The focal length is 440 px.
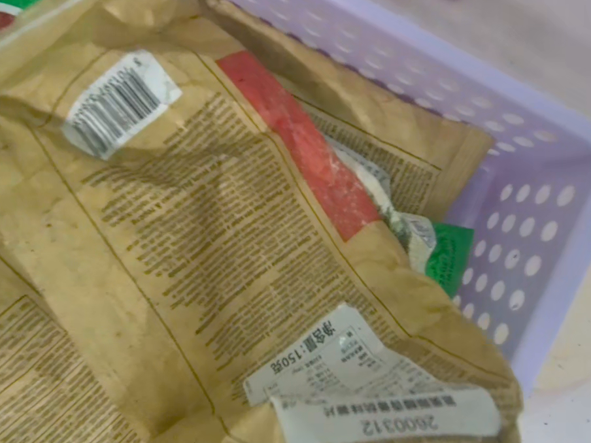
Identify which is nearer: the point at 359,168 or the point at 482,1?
the point at 359,168

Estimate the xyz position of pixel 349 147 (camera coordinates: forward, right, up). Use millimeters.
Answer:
(196, 24, 30)

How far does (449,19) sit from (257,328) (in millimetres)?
192

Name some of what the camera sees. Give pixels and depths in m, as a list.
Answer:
- tan-gold bag (94, 300): 0.147 m
- basket wall (563, 183): 0.182 m

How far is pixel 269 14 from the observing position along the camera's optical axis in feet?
0.629

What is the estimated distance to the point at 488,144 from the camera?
0.208 m

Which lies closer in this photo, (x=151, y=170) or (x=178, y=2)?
(x=151, y=170)

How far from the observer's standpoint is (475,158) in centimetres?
20.7

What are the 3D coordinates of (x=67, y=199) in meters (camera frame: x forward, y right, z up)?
(0.153, -0.078, 0.007)

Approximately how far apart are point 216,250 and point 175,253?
0.045 feet

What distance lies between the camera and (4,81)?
16.9cm

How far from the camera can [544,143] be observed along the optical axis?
18.1 centimetres

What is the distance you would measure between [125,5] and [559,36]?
22.3 cm

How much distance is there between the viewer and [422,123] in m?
0.200

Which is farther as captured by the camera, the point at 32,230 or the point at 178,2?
the point at 178,2

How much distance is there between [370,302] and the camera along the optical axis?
14.3 cm

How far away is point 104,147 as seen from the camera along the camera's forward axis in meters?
0.162

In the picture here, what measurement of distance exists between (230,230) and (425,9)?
168 mm
